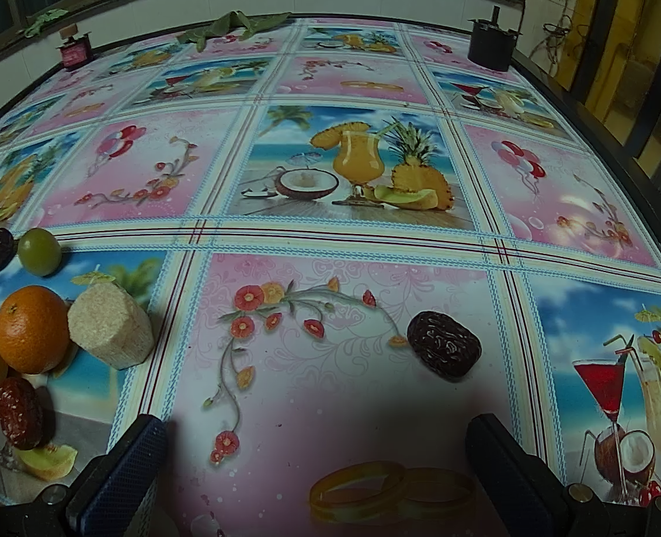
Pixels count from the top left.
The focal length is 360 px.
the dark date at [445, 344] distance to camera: 11.4 cm.
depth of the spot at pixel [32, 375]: 11.2 cm.
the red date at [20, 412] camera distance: 8.7 cm.
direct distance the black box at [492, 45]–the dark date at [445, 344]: 43.2 cm.
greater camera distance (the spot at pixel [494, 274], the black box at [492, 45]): The black box at [492, 45].
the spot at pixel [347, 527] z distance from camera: 8.7 cm.
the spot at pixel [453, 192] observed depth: 19.1 cm.
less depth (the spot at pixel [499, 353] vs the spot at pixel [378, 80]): The spot at pixel [499, 353].
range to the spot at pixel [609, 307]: 14.4 cm.
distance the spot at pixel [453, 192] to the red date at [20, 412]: 23.0 cm.
